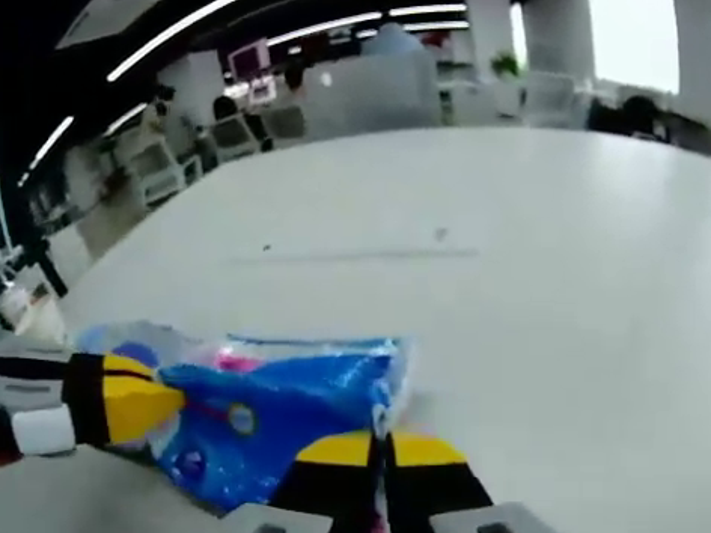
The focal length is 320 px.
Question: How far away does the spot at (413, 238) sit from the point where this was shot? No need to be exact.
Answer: 32 centimetres

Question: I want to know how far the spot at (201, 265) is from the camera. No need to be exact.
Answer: 38 centimetres

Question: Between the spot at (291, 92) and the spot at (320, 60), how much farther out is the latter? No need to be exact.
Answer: 63 centimetres

